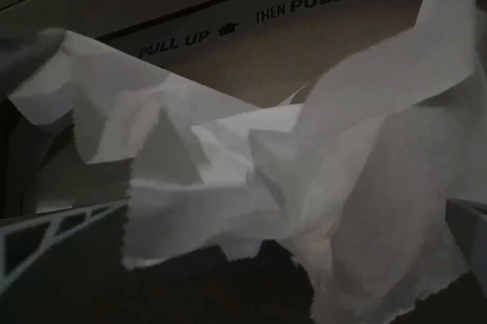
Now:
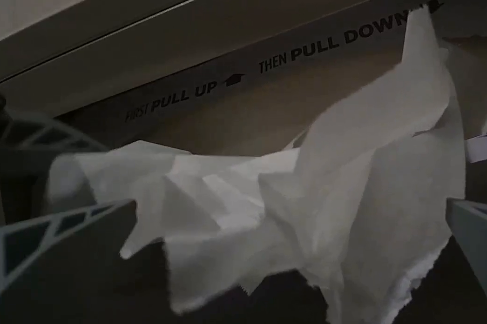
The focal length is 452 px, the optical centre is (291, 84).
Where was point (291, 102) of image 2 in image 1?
[286, 57]
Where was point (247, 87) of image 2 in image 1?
[241, 38]
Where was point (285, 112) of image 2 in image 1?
[280, 67]
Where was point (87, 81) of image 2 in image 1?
[70, 22]
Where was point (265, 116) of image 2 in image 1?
[258, 70]
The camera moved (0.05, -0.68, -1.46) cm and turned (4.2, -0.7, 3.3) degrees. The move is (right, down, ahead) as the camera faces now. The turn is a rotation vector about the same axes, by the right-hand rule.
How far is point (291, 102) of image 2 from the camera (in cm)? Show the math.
Same point in image 1: (286, 57)
Lens distortion: small
Without the rotation = (286, 57) rotated by (-4.2, 0.7, -3.3) degrees = (291, 90)
Shift in y = 90 - 102 = -12 px
Pixels from centre = 90 - 84 = 6 px
Depth = (focal length * move down - pixels from centre * move ahead) / shift = (452 * (-0.68) - 6 * (-1.46)) / (-12) = (-307.36 - (-8.76)) / (-12) = -298.6 / (-12) = 24.9 cm
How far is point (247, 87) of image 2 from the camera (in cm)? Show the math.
Same point in image 1: (241, 38)
Lens distortion: small
Without the rotation = (241, 38) rotated by (-4.2, 0.7, -3.3) degrees = (245, 74)
Shift in y = 74 - 87 = -13 px
Pixels from centre = 74 - 84 = -10 px
Depth = (focal length * move down - pixels from centre * move ahead) / shift = (452 * (-0.68) - (-10) * (-1.46)) / (-13) = (-307.36 - 14.6) / (-13) = -321.96 / (-13) = 24.8 cm
